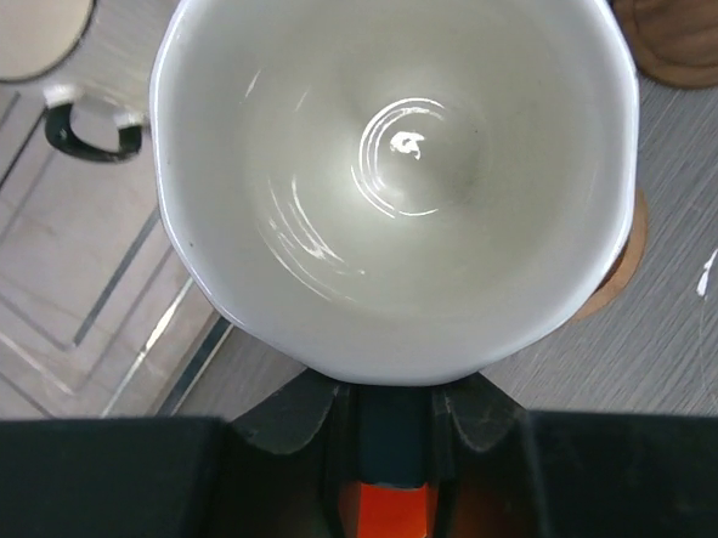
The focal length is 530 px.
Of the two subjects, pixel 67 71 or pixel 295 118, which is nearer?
pixel 295 118

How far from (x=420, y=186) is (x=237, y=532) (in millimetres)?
68

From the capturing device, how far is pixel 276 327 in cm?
9.5

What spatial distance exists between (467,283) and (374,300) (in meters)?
0.017

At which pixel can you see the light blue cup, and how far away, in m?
[395,170], 0.099 m

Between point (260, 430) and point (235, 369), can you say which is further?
point (235, 369)

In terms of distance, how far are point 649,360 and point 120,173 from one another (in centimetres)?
34.6

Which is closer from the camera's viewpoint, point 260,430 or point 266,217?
point 260,430

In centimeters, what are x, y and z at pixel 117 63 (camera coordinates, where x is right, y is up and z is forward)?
(-12.1, 10.4, 27.3)

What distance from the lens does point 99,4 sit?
0.245m

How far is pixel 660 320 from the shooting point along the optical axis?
281 mm

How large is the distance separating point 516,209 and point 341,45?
4.2cm

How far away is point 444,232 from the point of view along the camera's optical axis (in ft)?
0.312

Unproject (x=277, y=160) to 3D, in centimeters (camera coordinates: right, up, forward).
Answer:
(-1.4, 1.9, 9.6)

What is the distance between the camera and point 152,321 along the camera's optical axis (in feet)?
1.154

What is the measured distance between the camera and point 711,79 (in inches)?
10.55

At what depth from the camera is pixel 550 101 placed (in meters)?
0.085

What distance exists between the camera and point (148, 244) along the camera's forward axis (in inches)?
13.80
